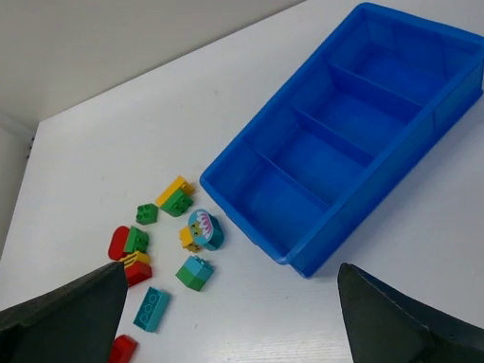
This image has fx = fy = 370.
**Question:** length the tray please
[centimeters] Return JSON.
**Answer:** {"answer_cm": 34.8}

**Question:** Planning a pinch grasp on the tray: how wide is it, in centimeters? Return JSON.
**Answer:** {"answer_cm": 20.7}

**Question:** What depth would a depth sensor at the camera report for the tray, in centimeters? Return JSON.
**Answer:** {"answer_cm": 54.1}

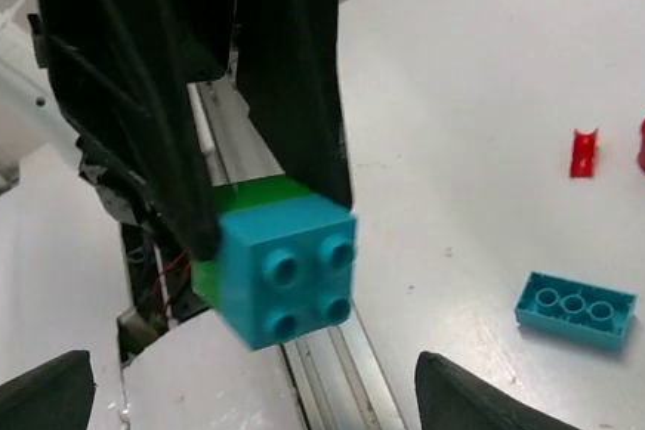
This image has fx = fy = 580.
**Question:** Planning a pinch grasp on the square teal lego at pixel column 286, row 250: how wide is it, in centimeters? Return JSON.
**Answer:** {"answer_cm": 3.4}

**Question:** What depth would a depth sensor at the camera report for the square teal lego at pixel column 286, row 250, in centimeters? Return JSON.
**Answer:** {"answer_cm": 13.8}

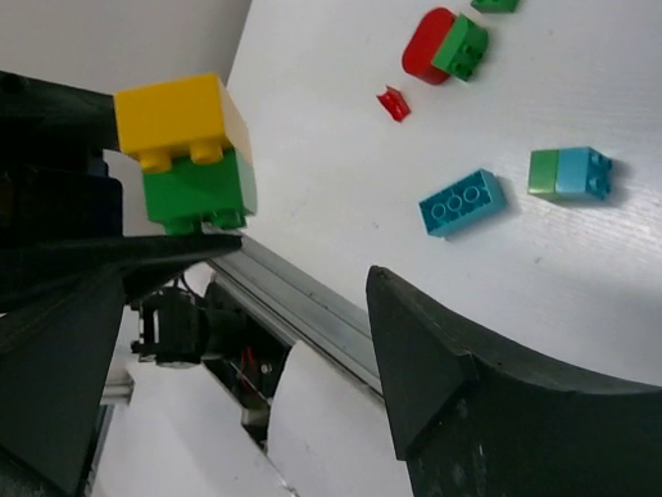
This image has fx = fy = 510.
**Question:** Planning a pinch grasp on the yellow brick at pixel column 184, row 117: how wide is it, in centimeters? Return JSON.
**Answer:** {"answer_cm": 2.2}

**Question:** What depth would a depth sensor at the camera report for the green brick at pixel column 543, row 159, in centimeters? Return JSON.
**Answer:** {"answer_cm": 35.2}

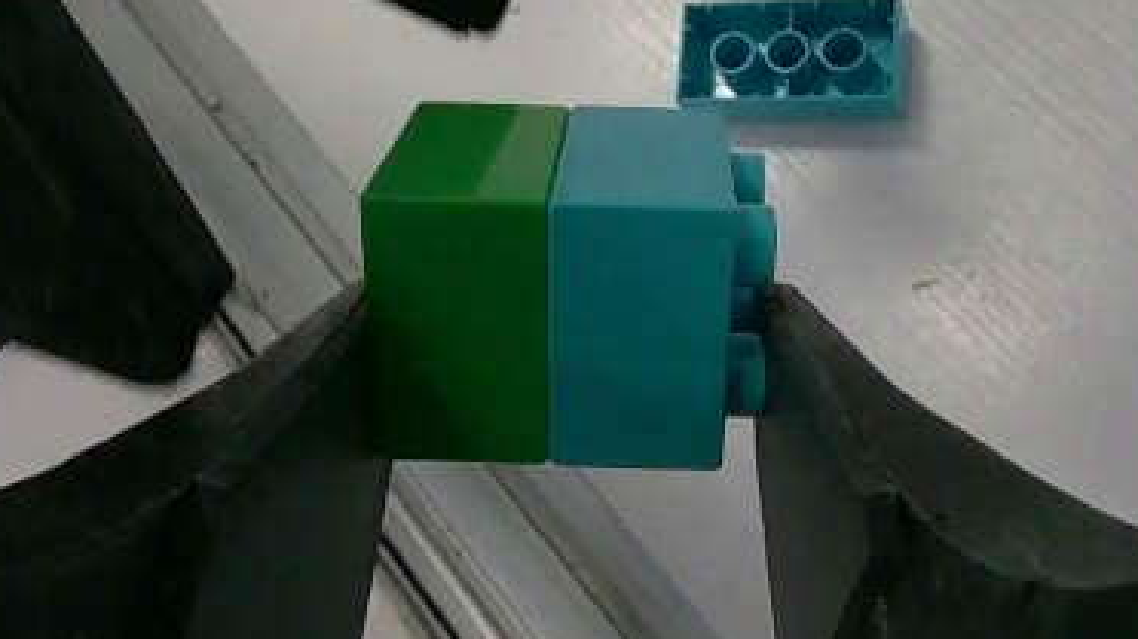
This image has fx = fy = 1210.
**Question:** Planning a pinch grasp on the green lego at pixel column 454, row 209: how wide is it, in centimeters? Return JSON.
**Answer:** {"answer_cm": 1.9}

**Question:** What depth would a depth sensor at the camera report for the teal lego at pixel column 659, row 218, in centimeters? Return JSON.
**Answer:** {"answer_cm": 12.0}

